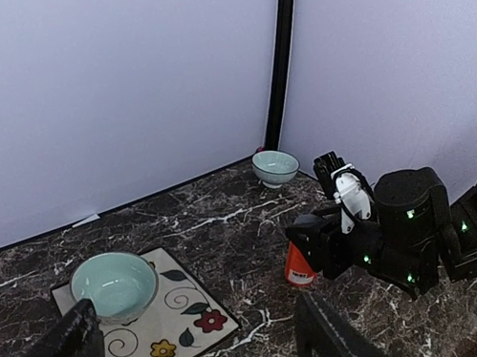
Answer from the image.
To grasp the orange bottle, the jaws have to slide right.
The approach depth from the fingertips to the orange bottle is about 10.3 inches.
